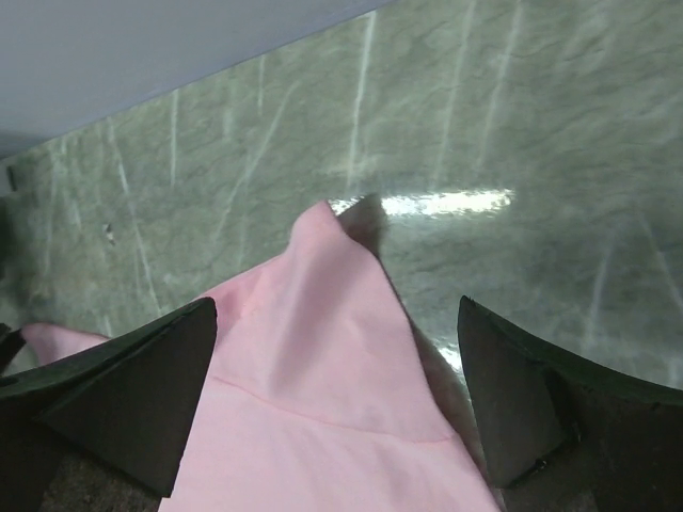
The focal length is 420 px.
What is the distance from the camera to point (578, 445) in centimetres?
6.8

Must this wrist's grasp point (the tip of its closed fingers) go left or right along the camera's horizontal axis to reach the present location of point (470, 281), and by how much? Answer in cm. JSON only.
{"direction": "right", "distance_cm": 5.6}

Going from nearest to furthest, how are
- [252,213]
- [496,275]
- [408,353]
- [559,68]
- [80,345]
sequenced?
[559,68] < [496,275] < [408,353] < [252,213] < [80,345]

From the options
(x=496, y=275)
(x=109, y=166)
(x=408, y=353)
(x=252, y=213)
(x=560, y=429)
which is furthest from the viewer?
(x=109, y=166)

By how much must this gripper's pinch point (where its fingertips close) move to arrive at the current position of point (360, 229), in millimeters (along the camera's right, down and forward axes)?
(10, -30, 54)

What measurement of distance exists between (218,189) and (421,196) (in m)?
0.14

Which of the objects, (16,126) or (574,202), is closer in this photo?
(574,202)

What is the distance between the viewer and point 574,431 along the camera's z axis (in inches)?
2.75

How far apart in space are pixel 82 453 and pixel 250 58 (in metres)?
0.21

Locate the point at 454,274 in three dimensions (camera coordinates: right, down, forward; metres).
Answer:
(0.044, 0.009, 0.179)

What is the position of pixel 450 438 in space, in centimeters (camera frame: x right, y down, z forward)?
(4.7, 8.6, 19.4)

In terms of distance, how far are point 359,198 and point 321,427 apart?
0.449ft

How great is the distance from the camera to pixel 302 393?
249mm

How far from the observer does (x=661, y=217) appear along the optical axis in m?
0.13

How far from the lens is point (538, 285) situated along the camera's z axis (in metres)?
0.16

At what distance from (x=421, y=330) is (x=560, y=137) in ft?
0.33

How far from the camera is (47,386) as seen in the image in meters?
0.07

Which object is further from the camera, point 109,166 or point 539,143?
point 109,166

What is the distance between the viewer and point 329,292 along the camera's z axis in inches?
8.75

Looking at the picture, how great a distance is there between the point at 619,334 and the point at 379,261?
0.330 ft

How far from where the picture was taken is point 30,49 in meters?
0.20

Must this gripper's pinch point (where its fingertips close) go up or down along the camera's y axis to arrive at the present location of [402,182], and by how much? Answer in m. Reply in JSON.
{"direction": "up", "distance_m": 0.050}

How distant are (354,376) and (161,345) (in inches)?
5.26

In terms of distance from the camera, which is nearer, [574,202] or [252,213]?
[574,202]

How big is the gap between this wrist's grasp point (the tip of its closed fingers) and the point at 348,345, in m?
0.08

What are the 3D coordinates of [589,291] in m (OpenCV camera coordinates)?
(0.086, 0.014, 0.150)

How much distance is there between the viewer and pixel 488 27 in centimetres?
15.3
